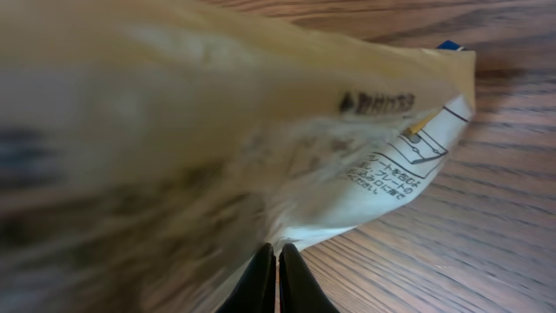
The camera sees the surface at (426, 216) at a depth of 149 mm.
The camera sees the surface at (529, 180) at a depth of 118 mm.
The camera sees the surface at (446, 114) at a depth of 121 mm.
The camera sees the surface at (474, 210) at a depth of 133 mm.
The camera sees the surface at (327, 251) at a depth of 200 mm.
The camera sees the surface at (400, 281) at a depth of 166 mm.
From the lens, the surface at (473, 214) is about 134 mm away.
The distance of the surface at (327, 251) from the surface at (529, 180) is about 123 mm.
